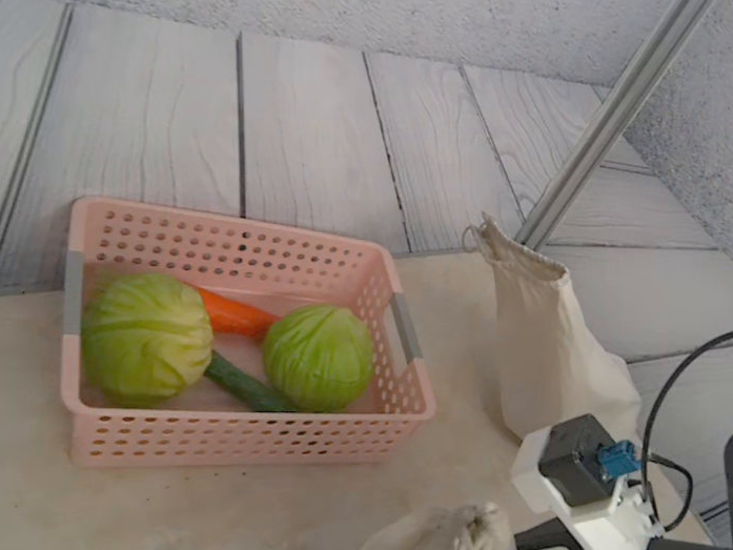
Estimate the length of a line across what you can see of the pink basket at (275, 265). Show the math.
Actual size ≈ 21.1 cm
Opposite edges: (248, 220), (248, 463)
Size in pixels = 463 − 220 = 243 px
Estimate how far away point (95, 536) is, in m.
0.498
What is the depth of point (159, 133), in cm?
59.4
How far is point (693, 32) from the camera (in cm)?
84.8
